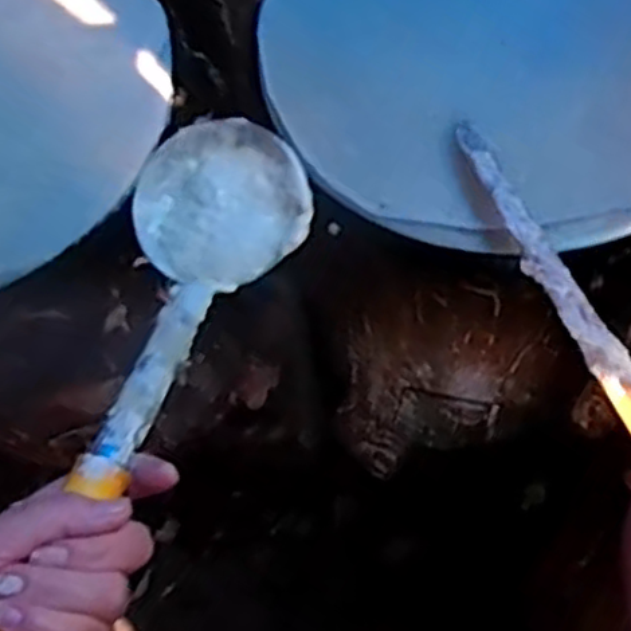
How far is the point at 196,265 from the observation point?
522mm

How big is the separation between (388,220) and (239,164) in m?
0.148

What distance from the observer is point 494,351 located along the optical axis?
0.789m

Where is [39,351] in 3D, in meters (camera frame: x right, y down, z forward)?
(-0.227, 0.030, 0.771)

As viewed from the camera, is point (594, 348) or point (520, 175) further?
point (520, 175)

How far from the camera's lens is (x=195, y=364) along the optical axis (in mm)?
971

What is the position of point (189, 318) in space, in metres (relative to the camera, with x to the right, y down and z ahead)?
(-0.065, 0.002, 0.479)

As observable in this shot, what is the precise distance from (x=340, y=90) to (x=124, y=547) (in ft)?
1.415

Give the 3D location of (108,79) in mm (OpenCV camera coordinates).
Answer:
(-155, -177, 701)

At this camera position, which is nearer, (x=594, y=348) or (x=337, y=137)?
(x=594, y=348)

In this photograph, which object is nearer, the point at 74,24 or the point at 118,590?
the point at 118,590

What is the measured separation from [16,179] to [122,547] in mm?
380

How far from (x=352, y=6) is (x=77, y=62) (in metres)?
0.220

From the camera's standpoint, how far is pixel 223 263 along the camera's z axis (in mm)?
521

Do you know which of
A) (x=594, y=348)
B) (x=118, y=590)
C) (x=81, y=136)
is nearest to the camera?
(x=118, y=590)

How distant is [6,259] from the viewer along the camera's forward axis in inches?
25.90

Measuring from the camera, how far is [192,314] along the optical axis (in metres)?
0.483

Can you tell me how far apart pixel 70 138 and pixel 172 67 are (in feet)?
0.342

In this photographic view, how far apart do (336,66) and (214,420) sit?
19.17 inches

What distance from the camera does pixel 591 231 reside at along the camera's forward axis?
2.031 ft

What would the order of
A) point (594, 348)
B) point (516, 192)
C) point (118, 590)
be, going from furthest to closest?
point (516, 192) > point (594, 348) > point (118, 590)

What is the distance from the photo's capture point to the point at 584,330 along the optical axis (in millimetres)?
554

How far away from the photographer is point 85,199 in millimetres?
659
